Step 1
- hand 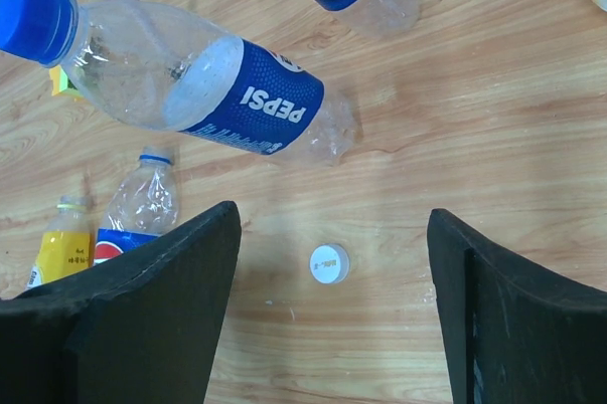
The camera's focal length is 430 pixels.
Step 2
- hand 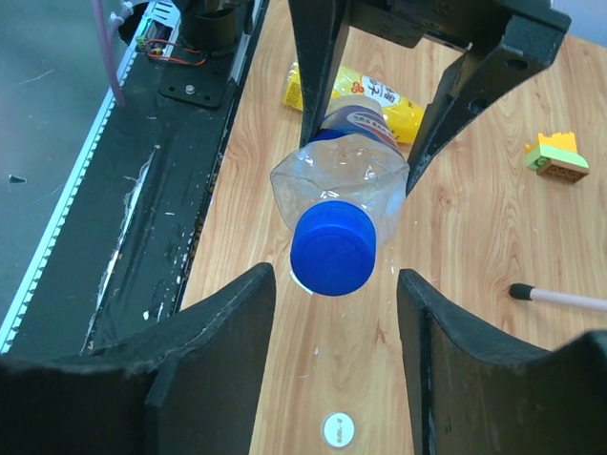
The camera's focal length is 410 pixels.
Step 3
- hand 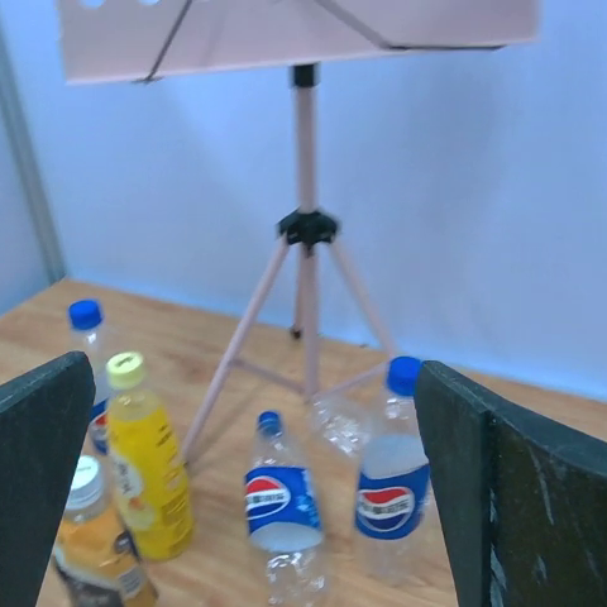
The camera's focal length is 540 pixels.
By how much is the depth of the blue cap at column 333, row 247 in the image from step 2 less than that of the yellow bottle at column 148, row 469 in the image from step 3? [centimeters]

34.0 cm

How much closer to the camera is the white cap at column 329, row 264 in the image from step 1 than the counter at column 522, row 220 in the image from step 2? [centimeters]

21.8 cm

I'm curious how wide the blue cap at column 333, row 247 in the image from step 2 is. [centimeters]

2.9 cm

